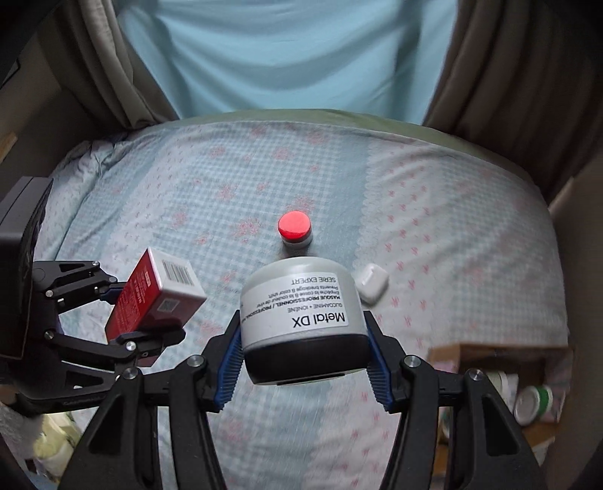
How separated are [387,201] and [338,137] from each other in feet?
0.69

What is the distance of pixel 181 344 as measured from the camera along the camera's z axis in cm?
33.7

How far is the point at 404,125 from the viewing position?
51.5 cm

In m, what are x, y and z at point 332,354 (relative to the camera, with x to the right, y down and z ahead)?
(0.010, 0.033, 0.073)

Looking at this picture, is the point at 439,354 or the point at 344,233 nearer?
the point at 439,354

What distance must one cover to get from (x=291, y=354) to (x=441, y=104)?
732 millimetres

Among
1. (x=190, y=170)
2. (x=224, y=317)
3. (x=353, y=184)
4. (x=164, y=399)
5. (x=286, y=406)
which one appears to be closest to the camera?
(x=164, y=399)

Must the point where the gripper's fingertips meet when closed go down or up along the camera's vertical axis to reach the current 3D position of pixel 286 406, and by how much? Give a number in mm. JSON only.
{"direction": "down", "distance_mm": 181}

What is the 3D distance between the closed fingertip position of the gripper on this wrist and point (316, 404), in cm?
23.6

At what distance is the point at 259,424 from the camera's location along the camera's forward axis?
0.27m

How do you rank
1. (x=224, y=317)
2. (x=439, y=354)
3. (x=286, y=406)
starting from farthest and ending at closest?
(x=224, y=317), (x=286, y=406), (x=439, y=354)

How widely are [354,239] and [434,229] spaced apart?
0.16m

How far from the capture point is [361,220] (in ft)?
1.32

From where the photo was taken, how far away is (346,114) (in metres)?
0.55

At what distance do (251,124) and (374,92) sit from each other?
1.559ft

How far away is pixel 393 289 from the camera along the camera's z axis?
345 millimetres

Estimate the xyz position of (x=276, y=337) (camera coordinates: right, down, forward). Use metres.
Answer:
(-0.009, 0.027, 0.075)

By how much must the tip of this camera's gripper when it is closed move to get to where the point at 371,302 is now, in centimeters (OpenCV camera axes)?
(10.4, 3.3, 20.9)

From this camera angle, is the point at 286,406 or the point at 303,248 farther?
the point at 303,248

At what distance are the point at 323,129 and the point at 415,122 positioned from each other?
434 mm

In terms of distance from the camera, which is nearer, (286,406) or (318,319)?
(318,319)

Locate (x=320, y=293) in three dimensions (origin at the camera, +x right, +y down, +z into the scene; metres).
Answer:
(0.007, 0.013, 0.082)

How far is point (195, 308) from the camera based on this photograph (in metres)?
0.14

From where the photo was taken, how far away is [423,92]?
55.2cm

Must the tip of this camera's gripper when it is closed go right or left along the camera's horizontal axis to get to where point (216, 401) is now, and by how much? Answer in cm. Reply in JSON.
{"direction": "left", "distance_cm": 2.9}

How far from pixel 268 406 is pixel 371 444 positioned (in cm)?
16.8

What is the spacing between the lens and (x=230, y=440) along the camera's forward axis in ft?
0.86
